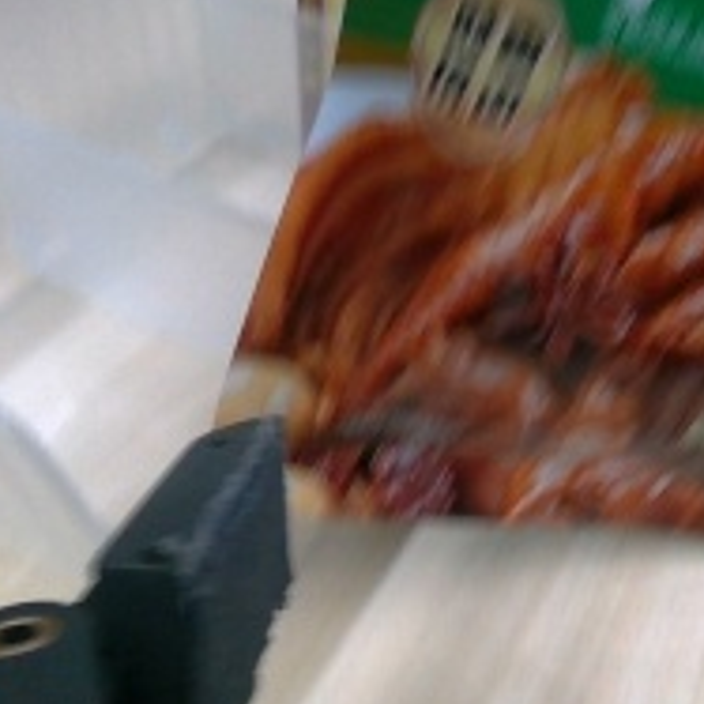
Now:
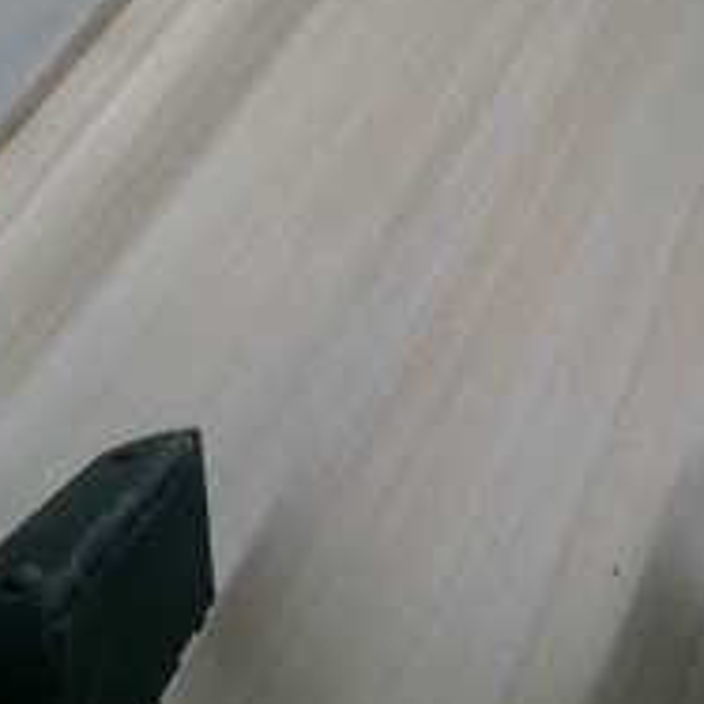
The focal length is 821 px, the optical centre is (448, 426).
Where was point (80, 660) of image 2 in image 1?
on the gripper
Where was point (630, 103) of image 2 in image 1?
[667, 541]
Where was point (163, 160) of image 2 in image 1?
[361, 576]
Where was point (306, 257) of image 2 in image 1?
[456, 652]
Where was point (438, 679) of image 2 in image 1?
out of view
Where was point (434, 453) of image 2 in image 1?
out of view
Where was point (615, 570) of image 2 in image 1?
out of view
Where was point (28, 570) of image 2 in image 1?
on the gripper
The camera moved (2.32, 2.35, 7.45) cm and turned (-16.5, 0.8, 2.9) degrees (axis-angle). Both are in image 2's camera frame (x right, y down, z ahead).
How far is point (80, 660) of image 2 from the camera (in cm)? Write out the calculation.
Same point in image 1: it moves with the camera, so can't triangulate
Estimated depth ~ 6.3 cm
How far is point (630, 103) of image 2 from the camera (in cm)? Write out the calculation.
Same point in image 1: (667, 541)
Lens distortion: small
With the camera's turn undone = (667, 541) rotated by (16.5, -0.8, -2.9) degrees = (655, 292)
Parallax in y = 292 - 103 = 189 px
Pixels from centre = 292 - 426 = -134 px
Depth = (focal length * move down - pixels from centre * move ahead) / parallax = (821 * 2.35 - (-134) * 7.45) / 189 = (1929.35 - (-998.3)) / 189 = 2927.65 / 189 = 15.5 cm
